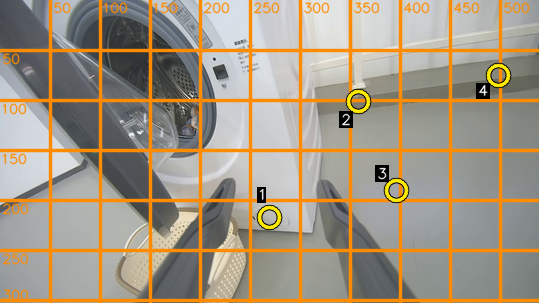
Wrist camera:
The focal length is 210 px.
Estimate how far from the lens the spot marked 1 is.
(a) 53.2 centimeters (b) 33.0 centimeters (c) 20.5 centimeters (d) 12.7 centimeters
(a) 53.2 centimeters
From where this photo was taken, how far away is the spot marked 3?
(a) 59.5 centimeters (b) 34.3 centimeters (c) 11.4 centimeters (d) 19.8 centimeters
(a) 59.5 centimeters
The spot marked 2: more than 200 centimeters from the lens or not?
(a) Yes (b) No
(b) No
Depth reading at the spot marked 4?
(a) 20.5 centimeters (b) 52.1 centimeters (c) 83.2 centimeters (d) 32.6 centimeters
(c) 83.2 centimeters
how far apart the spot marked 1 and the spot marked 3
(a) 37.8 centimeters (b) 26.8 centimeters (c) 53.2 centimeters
(a) 37.8 centimeters
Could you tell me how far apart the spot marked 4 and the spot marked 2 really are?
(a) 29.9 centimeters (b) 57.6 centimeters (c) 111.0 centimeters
(b) 57.6 centimeters
